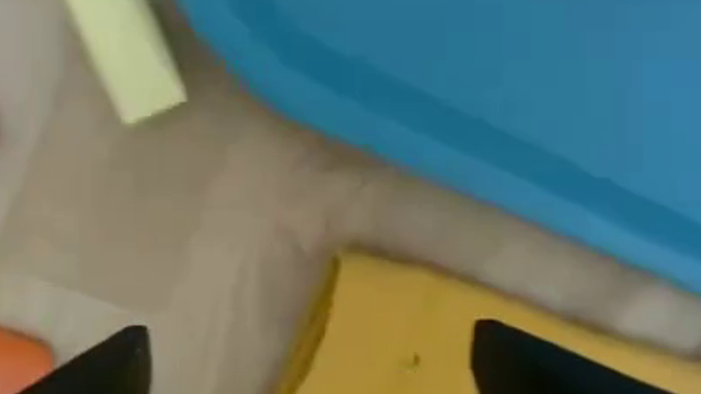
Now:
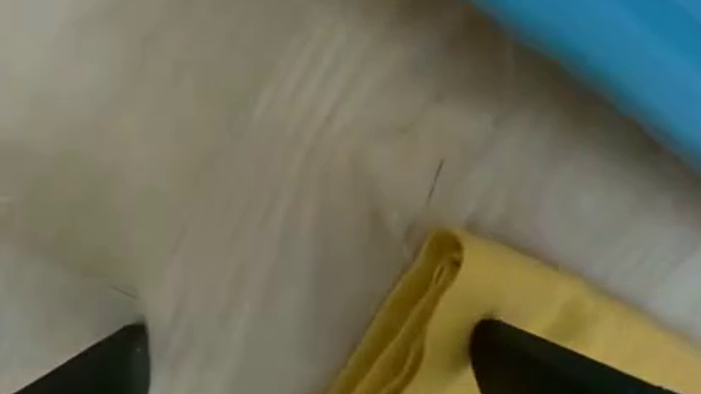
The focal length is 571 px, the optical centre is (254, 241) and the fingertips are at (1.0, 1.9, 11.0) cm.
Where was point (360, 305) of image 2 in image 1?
[296, 304]
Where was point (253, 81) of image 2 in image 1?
[208, 185]
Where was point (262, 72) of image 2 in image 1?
[213, 179]
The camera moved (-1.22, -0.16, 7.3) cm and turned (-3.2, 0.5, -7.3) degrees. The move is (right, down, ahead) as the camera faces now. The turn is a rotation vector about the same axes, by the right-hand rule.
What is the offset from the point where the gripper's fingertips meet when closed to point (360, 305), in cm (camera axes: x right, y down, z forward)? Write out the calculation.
Match in image 1: (296, 304)
Lens distortion: small
Without the rotation = (296, 304) rotated by (3.2, -0.5, 7.3) degrees = (285, 276)
Parallax in x = 285 - 360 = -75 px
Pixels from centre = 285 - 254 = 31 px
Depth = (focal length * move right - pixels from centre * move ahead) / parallax = (571 * (-1.22) - 31 * 7.3) / (-75) = (-696.62 - 226.3) / (-75) = -922.92 / (-75) = 12.3 cm
Right of the camera = (x - centre x) * depth / focal length = (360 - 254) * 12.3 / 571 = 2.3 cm
Down from the camera = (y - centre y) * depth / focal length = (305 - 241) * 12.3 / 571 = 1.4 cm
Offset = (right, down, depth) - fingertips = (2.3, 1.4, 12.3) - (1.0, 1.9, 11.0) = (1.3, -0.5, 1.3) cm
Would the fingertips close on that exact spot? maybe
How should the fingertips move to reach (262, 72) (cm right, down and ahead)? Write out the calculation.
Match in image 1: (213, 179)
Lens distortion: small
Without the rotation = (213, 179) rotated by (3.2, -0.5, 7.3) degrees = (218, 141)
Parallax in y = 141 - 72 = 69 px
Pixels from centre = 141 - 241 = -100 px
Depth = (focal length * move down - pixels from centre * move ahead) / parallax = (571 * (-0.16) - (-100) * 7.3) / 69 = (-91.36 - (-730)) / 69 = 638.64 / 69 = 9.3 cm
Right of the camera = (x - centre x) * depth / focal length = (262 - 254) * 9.3 / 571 = 0.1 cm
Down from the camera = (y - centre y) * depth / focal length = (72 - 241) * 9.3 / 571 = -2.8 cm
Offset = (right, down, depth) - fingertips = (0.1, -2.8, 9.3) - (1.0, 1.9, 11.0) = (-0.9, -4.7, -1.7) cm
Would the fingertips close on that exact spot? no
